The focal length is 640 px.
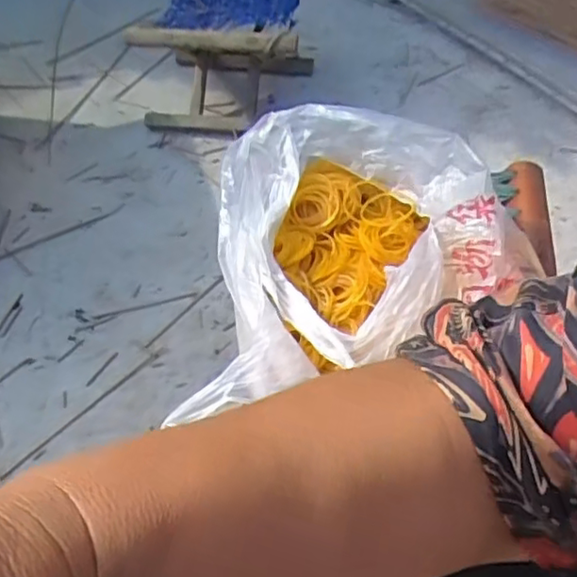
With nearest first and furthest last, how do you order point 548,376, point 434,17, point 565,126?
point 548,376 → point 565,126 → point 434,17

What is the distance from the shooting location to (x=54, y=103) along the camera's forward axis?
3.920 ft

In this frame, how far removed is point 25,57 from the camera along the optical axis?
1301 mm

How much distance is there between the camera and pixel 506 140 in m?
1.163

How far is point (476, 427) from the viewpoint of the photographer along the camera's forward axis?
0.718ft

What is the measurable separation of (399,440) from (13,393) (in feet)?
2.450

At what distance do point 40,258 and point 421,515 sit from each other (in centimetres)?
86.5

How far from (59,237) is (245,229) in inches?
23.17

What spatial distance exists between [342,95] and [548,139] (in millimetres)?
401

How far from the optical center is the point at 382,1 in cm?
143.4

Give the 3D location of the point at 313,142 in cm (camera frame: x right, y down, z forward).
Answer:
(2.2, -13.0, 57.1)

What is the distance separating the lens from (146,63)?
1.263 metres

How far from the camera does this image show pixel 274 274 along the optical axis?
495 millimetres

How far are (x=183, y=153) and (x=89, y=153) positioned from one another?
0.172 m

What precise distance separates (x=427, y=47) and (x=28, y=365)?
3.201ft

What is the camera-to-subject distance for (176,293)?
93.4cm

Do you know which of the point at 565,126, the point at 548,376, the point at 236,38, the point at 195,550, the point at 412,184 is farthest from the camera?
the point at 565,126

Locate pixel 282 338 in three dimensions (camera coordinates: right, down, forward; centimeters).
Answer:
(-0.4, 3.6, 46.0)

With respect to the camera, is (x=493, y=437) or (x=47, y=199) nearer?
(x=493, y=437)

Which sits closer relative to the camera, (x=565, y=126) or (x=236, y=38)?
(x=236, y=38)

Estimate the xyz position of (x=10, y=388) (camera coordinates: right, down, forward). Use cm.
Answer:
(-36.9, 13.3, 83.8)

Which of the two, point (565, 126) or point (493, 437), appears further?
point (565, 126)

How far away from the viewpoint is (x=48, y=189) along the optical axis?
105.1cm
